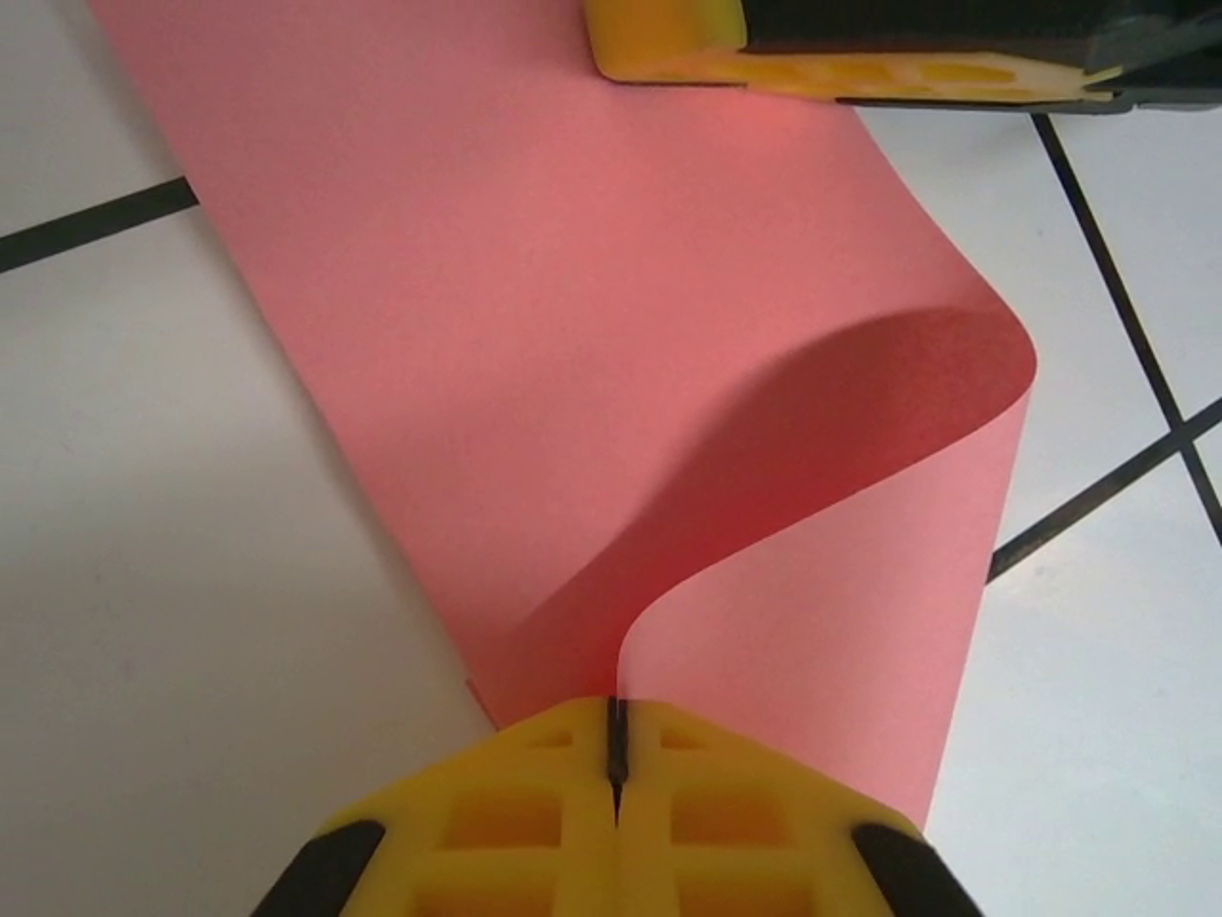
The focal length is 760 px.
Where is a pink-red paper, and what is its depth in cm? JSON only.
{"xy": [673, 396], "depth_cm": 10.9}
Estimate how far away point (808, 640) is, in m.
0.11
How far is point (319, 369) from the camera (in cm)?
9.8
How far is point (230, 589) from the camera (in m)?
0.09
